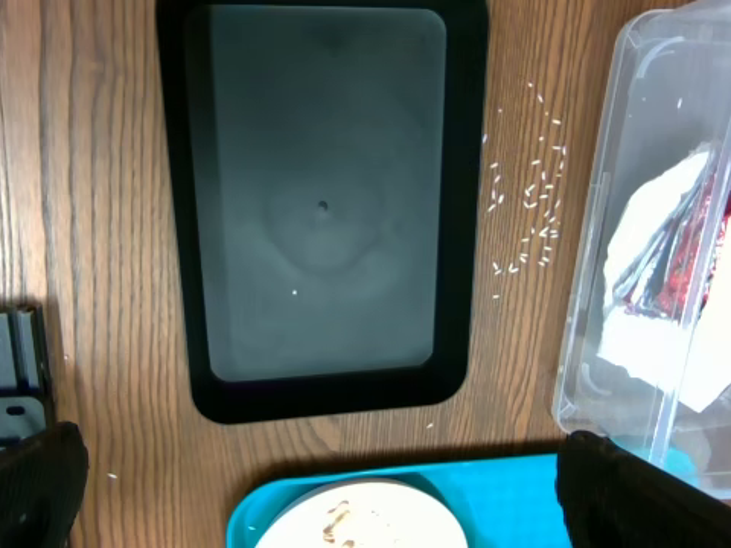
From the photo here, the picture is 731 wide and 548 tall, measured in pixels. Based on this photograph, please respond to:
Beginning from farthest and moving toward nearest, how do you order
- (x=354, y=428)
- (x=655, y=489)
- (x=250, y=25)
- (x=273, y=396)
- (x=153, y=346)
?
(x=354, y=428)
(x=273, y=396)
(x=153, y=346)
(x=250, y=25)
(x=655, y=489)

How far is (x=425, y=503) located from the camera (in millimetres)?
398

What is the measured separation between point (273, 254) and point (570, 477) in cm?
26.4

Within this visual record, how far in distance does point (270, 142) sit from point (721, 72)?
1.060 ft

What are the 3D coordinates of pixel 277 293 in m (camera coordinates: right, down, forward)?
(-0.061, 0.013, 0.341)

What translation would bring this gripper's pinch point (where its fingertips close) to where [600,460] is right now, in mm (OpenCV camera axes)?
(48, -3, -9)

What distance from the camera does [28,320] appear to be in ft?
0.953

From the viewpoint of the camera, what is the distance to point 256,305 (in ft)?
1.115

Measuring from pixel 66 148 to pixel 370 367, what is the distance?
25.3 centimetres

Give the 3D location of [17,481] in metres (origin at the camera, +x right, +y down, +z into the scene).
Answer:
(-0.053, 0.032, 0.070)

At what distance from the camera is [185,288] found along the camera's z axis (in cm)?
31.9

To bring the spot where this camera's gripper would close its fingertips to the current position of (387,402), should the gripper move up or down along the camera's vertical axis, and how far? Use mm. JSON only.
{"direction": "down", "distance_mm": 62}

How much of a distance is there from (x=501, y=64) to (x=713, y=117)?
0.169m

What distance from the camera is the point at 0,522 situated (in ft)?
0.222

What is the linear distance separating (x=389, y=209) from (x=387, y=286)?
0.056m

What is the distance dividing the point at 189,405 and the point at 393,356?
0.505ft

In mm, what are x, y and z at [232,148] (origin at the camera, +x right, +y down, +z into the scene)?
(-85, -80, 309)

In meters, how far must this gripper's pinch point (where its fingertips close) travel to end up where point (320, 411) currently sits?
0.272

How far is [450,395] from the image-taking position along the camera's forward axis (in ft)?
1.253

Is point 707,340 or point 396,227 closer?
point 396,227

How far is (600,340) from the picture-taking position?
0.394m

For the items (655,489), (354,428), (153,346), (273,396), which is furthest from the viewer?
(354,428)

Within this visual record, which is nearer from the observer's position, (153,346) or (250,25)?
(250,25)

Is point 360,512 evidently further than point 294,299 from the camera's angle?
Yes

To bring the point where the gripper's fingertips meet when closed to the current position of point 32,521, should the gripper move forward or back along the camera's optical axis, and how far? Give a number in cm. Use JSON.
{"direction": "back", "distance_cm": 1.8}

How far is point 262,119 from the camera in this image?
1.017 ft

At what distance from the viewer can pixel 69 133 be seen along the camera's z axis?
28.6 centimetres
